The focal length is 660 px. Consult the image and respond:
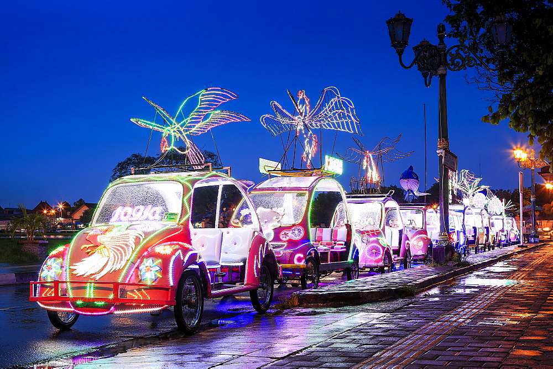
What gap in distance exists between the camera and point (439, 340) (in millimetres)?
7773

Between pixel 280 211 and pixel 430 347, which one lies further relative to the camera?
pixel 280 211

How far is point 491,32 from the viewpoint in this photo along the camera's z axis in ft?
39.9

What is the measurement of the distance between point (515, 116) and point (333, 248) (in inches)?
258

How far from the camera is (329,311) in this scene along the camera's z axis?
11.1m

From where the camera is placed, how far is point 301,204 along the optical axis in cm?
1573

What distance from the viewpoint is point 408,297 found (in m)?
12.9

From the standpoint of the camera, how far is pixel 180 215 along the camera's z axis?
31.7 ft

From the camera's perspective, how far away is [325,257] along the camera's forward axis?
15.9 metres

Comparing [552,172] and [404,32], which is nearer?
[552,172]

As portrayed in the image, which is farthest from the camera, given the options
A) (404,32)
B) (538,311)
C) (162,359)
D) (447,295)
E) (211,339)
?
(404,32)

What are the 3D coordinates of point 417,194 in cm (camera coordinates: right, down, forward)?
(712, 49, 3316)

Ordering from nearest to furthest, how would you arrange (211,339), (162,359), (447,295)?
(162,359) → (211,339) → (447,295)

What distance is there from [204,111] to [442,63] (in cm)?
861

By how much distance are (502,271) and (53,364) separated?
15.7 meters

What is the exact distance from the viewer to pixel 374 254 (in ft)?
60.3

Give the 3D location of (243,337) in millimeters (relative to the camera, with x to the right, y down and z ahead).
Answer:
(-431, 1975, 8438)

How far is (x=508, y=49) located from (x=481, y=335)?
633 cm

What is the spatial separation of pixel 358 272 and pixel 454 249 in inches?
198

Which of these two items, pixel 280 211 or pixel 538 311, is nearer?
pixel 538 311

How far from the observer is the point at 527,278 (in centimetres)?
1692

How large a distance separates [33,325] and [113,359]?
3.43 m

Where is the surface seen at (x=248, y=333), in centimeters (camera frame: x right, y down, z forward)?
(-37, 201, 880)
